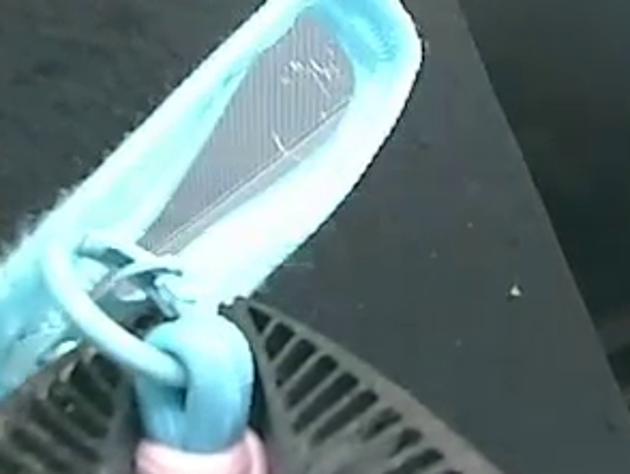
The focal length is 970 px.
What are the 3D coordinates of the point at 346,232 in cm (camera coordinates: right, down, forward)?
(1.5, -0.2, 47.0)

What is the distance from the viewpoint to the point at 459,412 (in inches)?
18.30

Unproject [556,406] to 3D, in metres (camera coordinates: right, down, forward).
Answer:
(0.121, 0.085, 0.507)

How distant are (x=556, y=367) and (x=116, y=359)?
43.8 cm

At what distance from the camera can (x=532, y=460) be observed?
48.1 centimetres

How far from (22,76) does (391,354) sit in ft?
0.68

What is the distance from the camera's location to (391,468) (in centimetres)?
9.8

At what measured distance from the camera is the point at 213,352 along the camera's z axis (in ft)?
0.36

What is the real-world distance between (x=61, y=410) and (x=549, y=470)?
41.6cm

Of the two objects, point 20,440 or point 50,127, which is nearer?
point 20,440

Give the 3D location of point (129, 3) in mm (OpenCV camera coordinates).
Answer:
(-87, -110, 448)

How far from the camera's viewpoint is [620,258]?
2.427 ft

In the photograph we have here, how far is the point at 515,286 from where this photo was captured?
1.732ft

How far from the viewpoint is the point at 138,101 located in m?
0.43

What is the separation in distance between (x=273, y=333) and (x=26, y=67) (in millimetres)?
314

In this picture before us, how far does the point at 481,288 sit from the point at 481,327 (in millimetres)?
22

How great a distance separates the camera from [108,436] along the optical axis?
0.10 metres

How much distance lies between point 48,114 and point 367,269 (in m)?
0.17

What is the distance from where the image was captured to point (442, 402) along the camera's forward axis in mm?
462
